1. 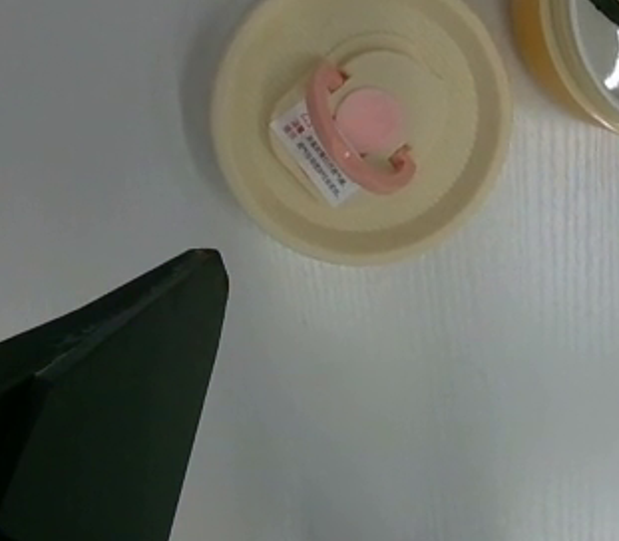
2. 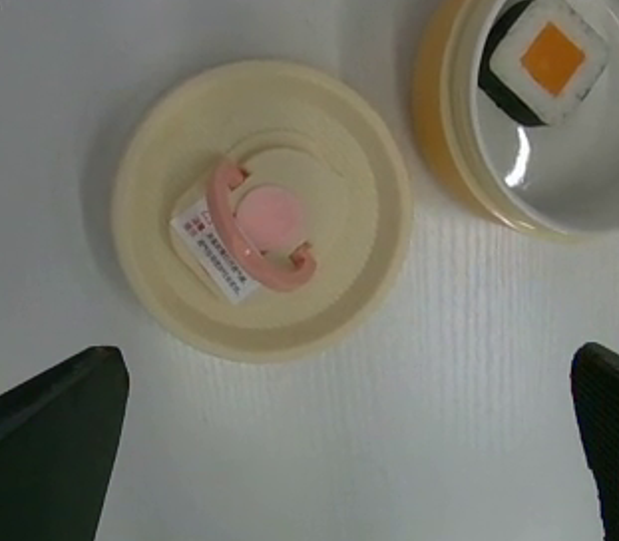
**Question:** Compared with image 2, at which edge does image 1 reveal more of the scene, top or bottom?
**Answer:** bottom

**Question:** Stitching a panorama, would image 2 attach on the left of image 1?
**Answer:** no

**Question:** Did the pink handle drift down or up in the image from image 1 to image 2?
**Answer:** down

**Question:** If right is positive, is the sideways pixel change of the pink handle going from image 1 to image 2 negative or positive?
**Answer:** negative

